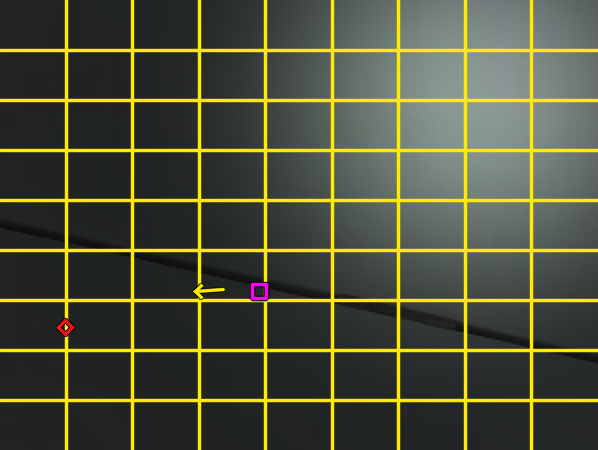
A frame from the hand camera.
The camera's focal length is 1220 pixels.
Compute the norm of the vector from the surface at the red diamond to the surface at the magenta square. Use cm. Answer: Approximately 6.9 cm.
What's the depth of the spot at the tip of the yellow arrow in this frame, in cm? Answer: Approximately 43.1 cm.
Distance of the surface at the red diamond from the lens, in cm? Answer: Approximately 42.2 cm.
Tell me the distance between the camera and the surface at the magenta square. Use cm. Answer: Approximately 43.4 cm.
